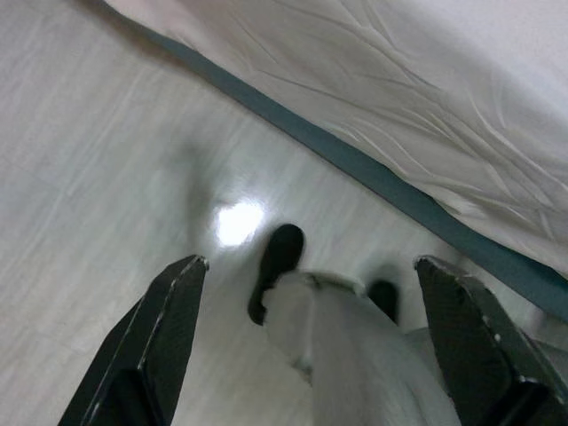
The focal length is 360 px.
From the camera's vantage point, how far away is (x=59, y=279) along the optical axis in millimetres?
602

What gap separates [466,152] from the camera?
257 millimetres

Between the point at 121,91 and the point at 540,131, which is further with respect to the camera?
the point at 121,91

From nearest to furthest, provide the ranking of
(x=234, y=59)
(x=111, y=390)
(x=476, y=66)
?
(x=111, y=390)
(x=476, y=66)
(x=234, y=59)

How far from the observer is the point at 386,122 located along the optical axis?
0.960ft

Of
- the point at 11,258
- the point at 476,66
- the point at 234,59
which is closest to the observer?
the point at 476,66

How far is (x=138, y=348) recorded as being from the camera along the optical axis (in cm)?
7.1

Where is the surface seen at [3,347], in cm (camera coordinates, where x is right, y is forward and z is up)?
(-46.5, 58.6, -22.0)

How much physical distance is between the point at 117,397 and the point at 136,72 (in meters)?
0.654

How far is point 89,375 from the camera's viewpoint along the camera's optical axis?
2.65 inches

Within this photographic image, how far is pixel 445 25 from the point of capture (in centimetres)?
20.9

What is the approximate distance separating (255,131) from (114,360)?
601mm

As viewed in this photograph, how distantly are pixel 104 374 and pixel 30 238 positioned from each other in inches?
25.75

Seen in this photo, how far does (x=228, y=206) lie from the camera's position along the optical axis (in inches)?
25.18

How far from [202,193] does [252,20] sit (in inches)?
15.54

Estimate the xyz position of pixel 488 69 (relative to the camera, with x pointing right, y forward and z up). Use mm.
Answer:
(120, 213, 85)

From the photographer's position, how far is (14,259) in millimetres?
588

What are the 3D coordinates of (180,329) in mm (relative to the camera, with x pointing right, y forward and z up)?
(-26, 88, -29)

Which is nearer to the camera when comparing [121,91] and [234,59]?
[234,59]

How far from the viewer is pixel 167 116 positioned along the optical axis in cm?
62.2

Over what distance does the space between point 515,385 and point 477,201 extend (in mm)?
260

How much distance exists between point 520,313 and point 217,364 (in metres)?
0.611
